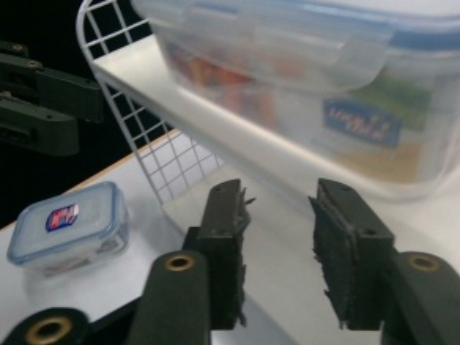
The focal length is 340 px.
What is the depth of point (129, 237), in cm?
42.0
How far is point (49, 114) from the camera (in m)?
0.179
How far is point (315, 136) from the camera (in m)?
0.170
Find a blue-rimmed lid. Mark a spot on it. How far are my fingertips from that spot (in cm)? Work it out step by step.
Where the fingertips would meet: at (277, 208), depth ≈ 11.2 cm
Blue-rimmed lid: at (68, 229), depth ≈ 38.0 cm
Ahead = object depth - fingertip depth = 38.0 - 11.2 = 26.8 cm
Right of the fingertips ≈ -21.1 cm
Down from the fingertips ≈ 3.9 cm
Distance = √(ahead² + right² + down²) = √(26.8² + (-21.1)² + 3.9²) = 34.3 cm
